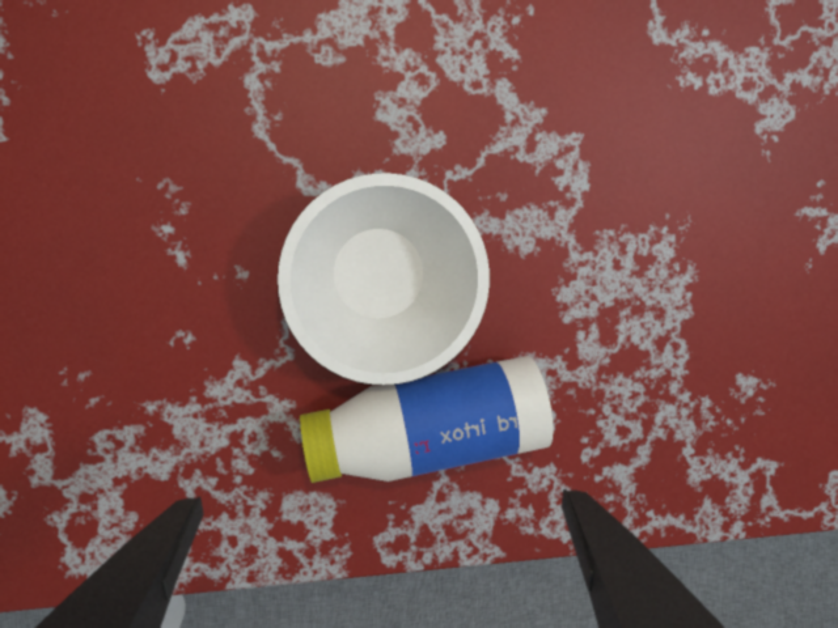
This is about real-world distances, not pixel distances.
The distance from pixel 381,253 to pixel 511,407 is 3.6 inches.
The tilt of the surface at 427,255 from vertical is 30°.
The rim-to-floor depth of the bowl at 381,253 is 1.4 inches.
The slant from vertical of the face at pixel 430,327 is 28°.
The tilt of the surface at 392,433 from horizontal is 16°.
